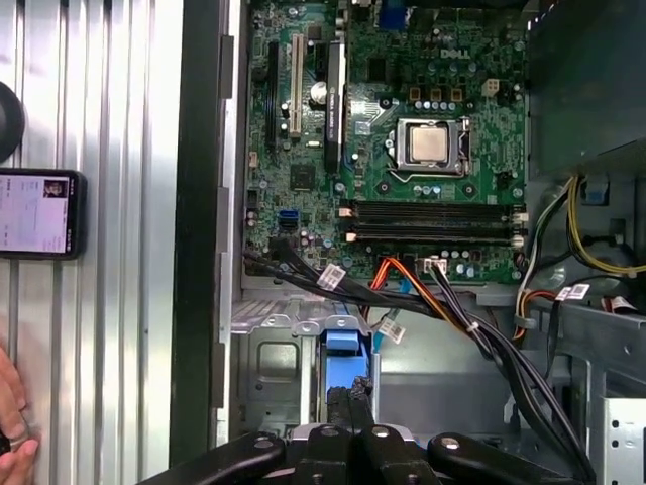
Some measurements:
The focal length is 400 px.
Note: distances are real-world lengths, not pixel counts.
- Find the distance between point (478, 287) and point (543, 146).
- 0.133 meters.
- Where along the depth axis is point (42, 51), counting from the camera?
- 0.363 meters.
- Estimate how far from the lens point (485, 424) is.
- 0.363 meters.
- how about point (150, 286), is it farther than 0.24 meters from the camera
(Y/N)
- Y.
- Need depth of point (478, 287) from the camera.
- 0.354 meters.
